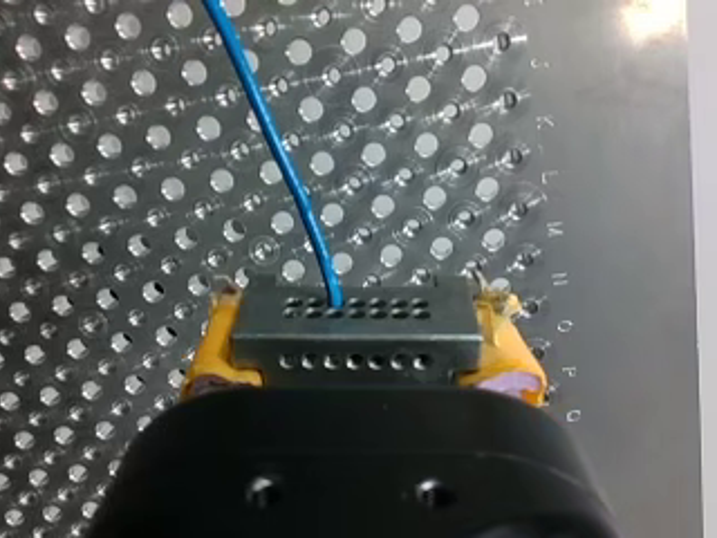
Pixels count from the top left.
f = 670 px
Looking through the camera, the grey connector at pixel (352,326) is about 4.6 in away.
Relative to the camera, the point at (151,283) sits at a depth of 11.1 in.
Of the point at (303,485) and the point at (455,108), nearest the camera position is the point at (303,485).
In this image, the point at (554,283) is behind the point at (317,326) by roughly 5.8 in.
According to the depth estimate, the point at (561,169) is 10.0 in from the camera.
